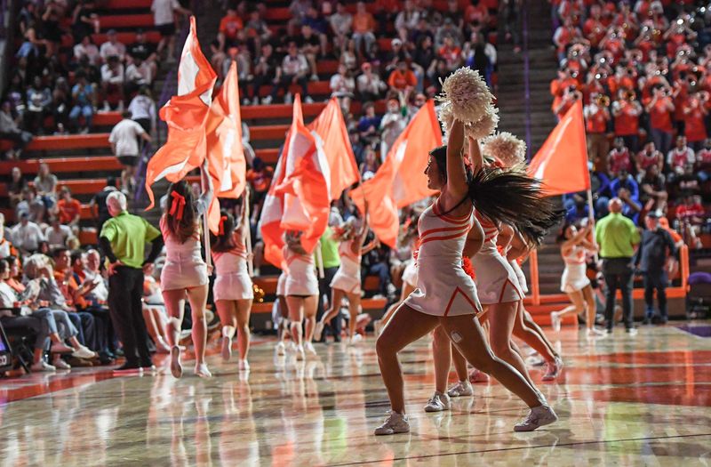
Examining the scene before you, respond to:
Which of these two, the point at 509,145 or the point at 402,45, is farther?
the point at 402,45

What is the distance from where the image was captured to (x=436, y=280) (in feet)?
17.5

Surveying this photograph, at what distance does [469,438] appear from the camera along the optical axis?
524 centimetres

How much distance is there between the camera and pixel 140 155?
18.5 metres

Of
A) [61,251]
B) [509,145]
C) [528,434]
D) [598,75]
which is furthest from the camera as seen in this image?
[598,75]

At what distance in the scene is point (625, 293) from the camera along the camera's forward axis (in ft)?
46.4

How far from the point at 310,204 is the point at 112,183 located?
704 cm

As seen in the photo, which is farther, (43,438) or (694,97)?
(694,97)

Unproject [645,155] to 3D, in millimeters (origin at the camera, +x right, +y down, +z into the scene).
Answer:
(5356, -1444, 17594)

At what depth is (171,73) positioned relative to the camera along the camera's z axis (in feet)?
67.3

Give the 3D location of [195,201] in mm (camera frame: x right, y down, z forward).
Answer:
(-1484, -296, 8820)

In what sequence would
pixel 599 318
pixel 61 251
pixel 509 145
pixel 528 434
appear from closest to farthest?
pixel 528 434 → pixel 509 145 → pixel 61 251 → pixel 599 318

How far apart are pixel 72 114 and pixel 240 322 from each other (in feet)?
40.6

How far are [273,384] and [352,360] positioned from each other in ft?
7.81

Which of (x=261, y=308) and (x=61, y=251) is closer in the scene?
(x=61, y=251)

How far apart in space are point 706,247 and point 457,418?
1201 cm

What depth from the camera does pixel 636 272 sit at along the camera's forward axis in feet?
53.6

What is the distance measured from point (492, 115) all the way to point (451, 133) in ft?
1.85

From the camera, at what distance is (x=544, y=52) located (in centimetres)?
2147

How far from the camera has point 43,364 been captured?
11094mm

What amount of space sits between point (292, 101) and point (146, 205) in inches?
174

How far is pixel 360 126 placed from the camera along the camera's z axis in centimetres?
1884

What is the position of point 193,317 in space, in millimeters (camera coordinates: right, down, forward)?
(-1510, 778, 8875)
